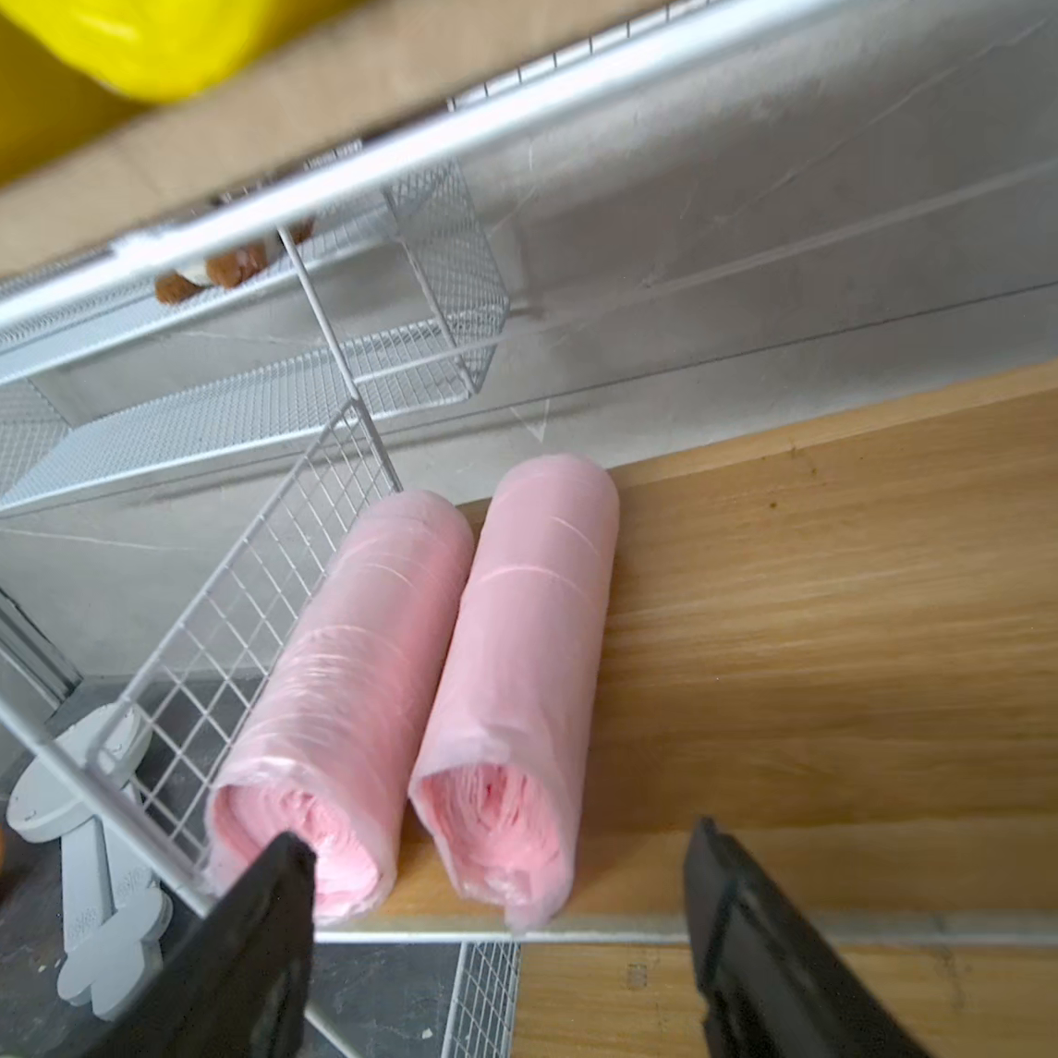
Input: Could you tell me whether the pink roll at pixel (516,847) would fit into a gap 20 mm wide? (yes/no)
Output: No
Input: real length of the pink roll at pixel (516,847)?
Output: About 133 mm
